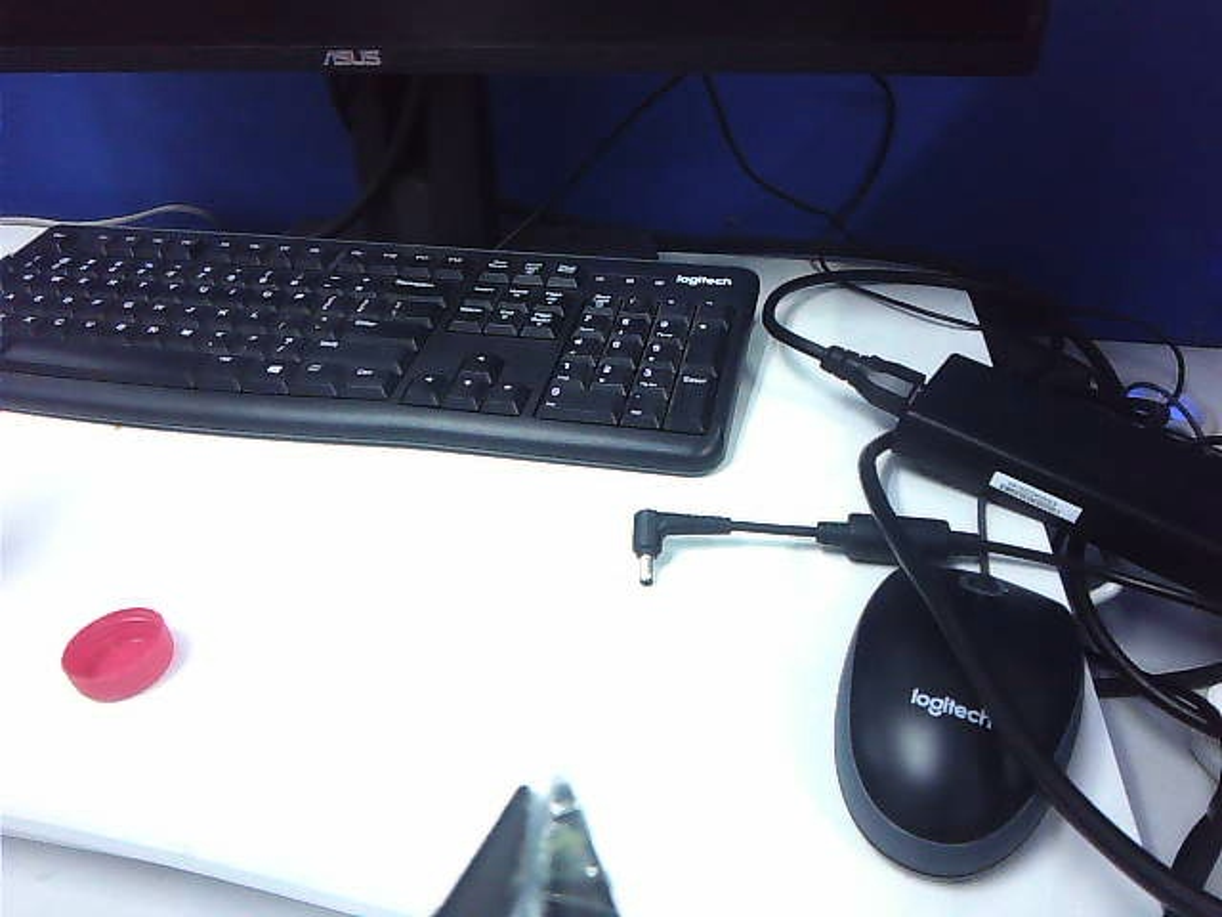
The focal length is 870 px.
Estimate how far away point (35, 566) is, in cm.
34.0
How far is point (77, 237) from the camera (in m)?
0.535
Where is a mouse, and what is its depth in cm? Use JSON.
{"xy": [953, 736], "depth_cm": 22.4}
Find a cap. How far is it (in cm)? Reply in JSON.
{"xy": [119, 652], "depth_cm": 29.2}
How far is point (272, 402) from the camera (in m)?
0.406
